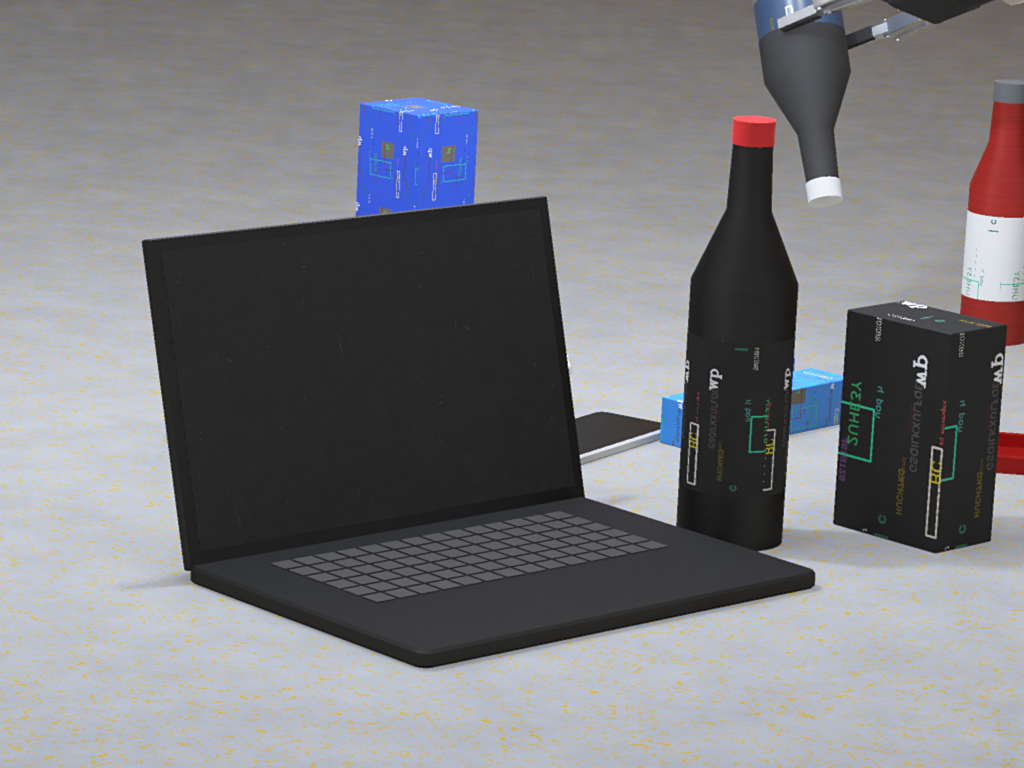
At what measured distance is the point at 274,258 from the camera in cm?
275.2

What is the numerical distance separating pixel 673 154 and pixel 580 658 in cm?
200.0

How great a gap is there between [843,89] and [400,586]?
3.230 ft

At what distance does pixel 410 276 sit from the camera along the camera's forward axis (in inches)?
111.43

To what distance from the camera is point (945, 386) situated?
2.835 m

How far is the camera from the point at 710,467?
2.831 meters

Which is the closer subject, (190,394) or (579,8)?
(190,394)

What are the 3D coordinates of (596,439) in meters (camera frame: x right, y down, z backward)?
(0.065, 0.043, -3.117)

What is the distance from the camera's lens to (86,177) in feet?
13.741

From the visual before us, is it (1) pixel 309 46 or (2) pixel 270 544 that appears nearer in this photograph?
(2) pixel 270 544

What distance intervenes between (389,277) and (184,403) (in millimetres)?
201

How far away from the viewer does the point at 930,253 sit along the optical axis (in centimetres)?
399.8

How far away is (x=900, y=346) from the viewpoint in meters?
2.862

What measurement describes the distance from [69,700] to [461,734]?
23.8 cm

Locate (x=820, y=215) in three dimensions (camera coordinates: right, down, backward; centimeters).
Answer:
(31.9, -17.4, -417.8)

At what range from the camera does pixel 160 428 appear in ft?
10.233

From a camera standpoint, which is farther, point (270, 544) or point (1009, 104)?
point (1009, 104)
